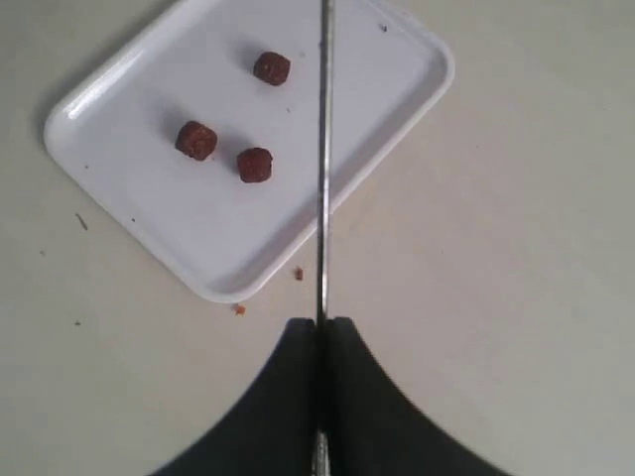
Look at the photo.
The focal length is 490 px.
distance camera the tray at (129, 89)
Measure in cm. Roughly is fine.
36 cm
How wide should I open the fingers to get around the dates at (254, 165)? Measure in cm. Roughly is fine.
2 cm
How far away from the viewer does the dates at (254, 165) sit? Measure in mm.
335 mm
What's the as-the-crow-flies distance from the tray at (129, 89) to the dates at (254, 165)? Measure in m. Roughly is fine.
0.11 m
